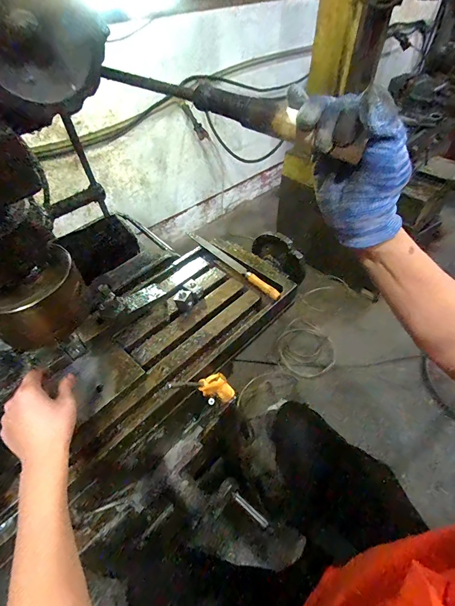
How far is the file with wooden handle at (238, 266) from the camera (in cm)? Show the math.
Edge pixels: (189, 234), (279, 298)
True size ≈ 23.5 cm
Apparent size = √((279 − 189)² + (298 − 234)²) = 110 px
Focal length ≈ 310 px
Depth = focal length × true size ÷ apparent size = 310 × 23.5 ÷ 110 = 66.2 cm
